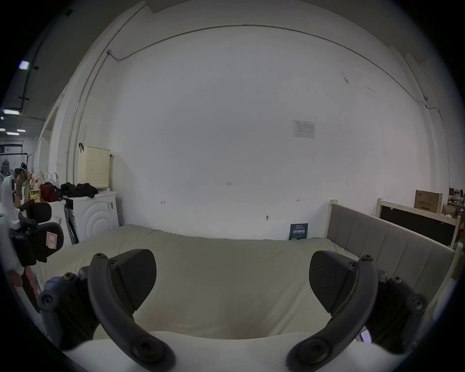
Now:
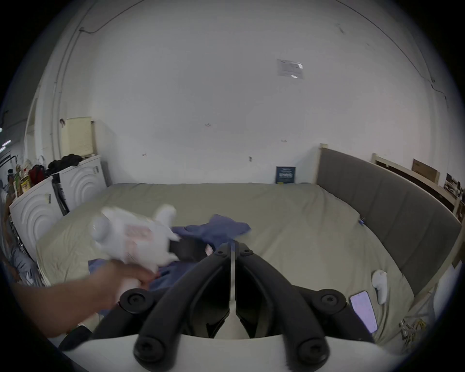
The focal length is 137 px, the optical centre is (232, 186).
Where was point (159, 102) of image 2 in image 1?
[182, 154]
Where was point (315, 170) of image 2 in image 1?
[325, 225]
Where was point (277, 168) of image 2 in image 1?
[292, 225]
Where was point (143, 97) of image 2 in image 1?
[167, 145]
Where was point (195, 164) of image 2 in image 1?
[214, 219]
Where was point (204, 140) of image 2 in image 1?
[224, 197]
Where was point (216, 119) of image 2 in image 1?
[237, 178]
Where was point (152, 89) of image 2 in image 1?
[176, 139]
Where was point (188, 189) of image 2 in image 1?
[207, 244]
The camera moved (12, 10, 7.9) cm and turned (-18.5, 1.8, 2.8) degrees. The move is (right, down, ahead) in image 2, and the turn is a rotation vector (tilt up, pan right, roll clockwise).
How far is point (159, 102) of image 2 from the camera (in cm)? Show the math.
Same point in image 1: (182, 154)
Lens distortion: too large to triangulate
Depth by eye ≈ 94.4 cm
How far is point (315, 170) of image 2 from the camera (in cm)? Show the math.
Same point in image 1: (325, 225)
Lens distortion: too large to triangulate
Depth by eye ≈ 108.3 cm
